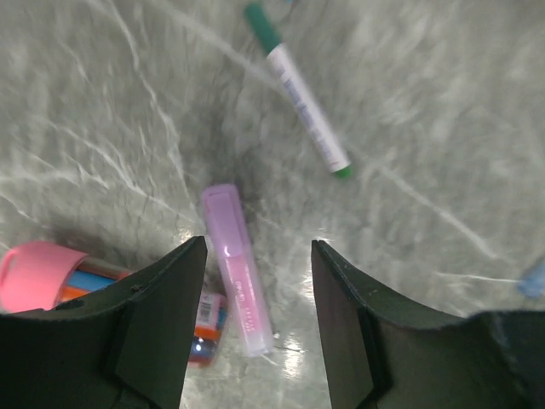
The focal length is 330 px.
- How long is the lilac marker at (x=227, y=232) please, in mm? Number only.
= 119
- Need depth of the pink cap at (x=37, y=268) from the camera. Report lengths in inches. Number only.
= 7.0
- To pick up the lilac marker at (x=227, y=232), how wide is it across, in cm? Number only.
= 2.4
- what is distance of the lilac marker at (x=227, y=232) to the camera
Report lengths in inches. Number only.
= 8.3
